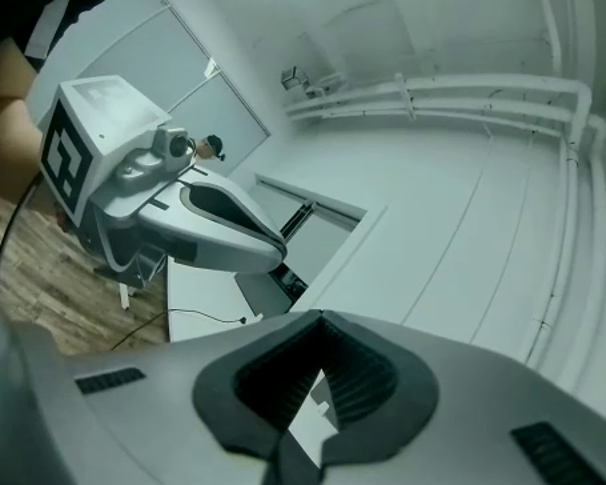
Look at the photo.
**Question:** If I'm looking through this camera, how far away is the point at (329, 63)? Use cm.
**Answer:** 253 centimeters

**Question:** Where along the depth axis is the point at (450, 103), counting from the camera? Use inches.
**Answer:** 44 inches

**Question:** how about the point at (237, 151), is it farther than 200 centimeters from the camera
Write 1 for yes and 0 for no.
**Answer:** 1

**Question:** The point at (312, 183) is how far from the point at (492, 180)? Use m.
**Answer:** 1.62 meters

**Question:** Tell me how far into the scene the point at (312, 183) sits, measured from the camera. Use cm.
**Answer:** 207 centimeters

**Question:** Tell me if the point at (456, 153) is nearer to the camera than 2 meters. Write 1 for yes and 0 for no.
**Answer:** 1

